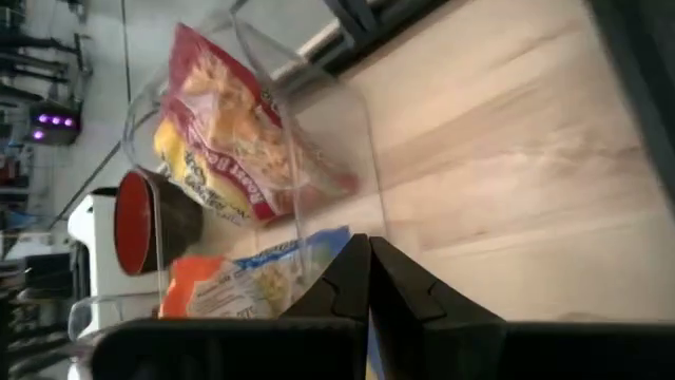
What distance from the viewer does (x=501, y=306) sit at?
17.7 cm

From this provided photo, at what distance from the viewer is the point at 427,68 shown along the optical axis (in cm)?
21.2

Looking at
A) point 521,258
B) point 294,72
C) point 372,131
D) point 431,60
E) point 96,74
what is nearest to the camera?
point 521,258

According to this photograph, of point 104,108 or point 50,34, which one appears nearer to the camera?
point 104,108

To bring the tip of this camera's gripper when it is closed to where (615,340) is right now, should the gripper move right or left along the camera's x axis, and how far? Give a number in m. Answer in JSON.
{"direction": "right", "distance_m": 0.018}

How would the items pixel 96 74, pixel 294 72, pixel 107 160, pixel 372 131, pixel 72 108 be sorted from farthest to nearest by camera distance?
pixel 72 108
pixel 96 74
pixel 107 160
pixel 294 72
pixel 372 131

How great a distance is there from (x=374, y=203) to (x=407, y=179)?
29 millimetres

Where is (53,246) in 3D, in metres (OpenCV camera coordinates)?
(-3.502, 0.679, 4.191)

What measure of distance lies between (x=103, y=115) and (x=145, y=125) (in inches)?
48.01

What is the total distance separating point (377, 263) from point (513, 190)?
122mm

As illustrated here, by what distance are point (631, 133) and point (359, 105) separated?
0.154 metres

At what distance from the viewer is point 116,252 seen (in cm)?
39.1

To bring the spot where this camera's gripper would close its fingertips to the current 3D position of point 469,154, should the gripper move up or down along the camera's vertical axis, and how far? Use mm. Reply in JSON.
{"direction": "up", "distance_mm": 39}

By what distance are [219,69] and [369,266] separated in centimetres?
18.2

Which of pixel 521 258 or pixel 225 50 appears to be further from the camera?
pixel 225 50

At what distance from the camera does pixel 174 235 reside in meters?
0.352

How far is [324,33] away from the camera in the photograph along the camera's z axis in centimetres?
25.0

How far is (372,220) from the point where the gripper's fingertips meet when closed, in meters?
0.125

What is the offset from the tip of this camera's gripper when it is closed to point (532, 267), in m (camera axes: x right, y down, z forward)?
(0.086, 0.019, 0.060)

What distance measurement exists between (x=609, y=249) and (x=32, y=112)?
5376 millimetres

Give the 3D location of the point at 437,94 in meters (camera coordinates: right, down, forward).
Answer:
(0.060, -0.058, 0.207)

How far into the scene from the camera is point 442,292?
0.225 ft

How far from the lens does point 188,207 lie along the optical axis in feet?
1.203

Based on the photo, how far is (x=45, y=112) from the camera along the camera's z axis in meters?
4.049

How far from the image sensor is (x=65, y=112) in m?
4.165

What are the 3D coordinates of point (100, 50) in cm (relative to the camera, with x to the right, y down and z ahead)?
(-262.9, -156.6, 377.7)

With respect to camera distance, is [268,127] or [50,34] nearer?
[268,127]
